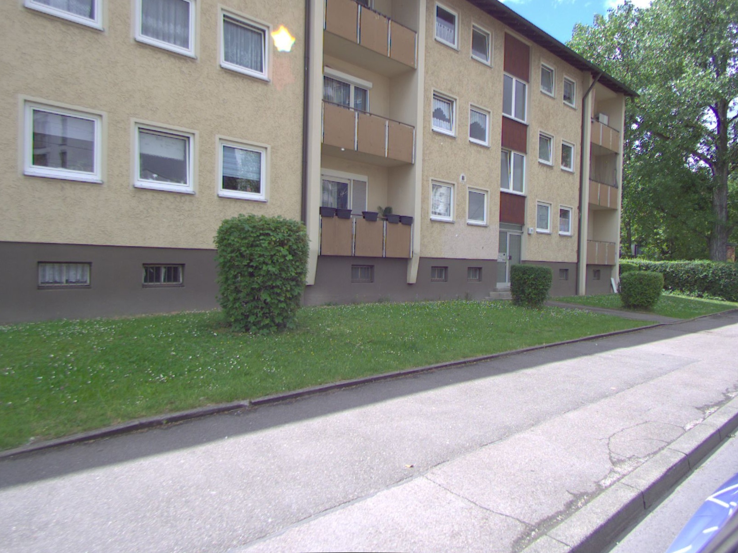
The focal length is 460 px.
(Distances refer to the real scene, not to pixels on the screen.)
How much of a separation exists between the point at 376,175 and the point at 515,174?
24.5ft

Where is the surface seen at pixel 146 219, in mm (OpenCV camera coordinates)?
(-4482, -1112, 9080)

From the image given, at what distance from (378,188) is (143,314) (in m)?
8.20

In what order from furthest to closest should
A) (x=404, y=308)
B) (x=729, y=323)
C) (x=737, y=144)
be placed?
1. (x=737, y=144)
2. (x=729, y=323)
3. (x=404, y=308)

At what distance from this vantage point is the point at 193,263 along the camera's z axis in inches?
382

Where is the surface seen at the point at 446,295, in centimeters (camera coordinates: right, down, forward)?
(255, 59, 1522)

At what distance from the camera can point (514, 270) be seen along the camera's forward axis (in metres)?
13.5

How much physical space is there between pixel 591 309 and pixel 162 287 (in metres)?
12.1

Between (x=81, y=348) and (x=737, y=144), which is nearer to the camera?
(x=81, y=348)

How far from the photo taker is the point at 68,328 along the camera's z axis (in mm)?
6695

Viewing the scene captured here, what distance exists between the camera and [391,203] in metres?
14.6

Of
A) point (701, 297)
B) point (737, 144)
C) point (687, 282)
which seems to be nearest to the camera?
point (701, 297)

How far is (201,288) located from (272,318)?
10.8 ft

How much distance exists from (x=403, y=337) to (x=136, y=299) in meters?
5.42

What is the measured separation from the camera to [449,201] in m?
15.6

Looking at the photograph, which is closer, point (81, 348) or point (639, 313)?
point (81, 348)

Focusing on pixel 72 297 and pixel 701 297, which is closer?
pixel 72 297

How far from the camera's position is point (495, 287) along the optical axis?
1700 centimetres

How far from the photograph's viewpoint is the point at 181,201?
31.2ft

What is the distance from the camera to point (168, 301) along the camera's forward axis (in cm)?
940

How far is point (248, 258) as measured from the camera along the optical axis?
7.51 meters

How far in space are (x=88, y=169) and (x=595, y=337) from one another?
10324mm

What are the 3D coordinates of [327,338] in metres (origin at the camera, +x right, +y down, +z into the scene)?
(-0.65, 0.92, 7.06)
